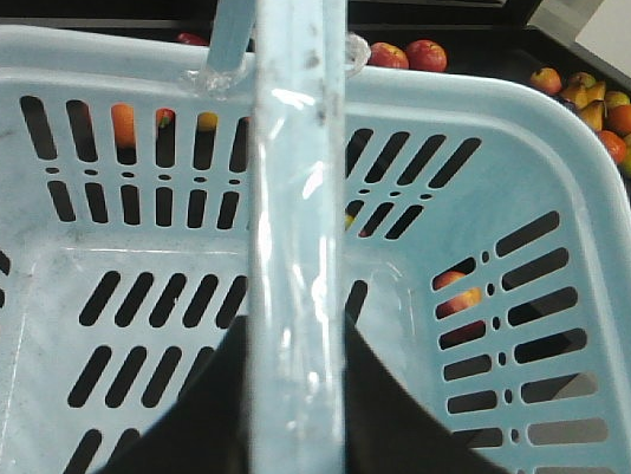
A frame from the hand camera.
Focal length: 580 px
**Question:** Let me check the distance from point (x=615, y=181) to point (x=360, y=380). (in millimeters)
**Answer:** 182 millimeters

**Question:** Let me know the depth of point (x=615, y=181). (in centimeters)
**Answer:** 23.0 centimeters

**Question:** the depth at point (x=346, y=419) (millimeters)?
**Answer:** 80 millimeters

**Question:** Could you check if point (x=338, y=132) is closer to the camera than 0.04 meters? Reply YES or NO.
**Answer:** NO

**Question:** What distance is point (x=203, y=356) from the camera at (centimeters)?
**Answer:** 31.6 centimeters

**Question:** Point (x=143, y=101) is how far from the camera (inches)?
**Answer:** 8.6 inches

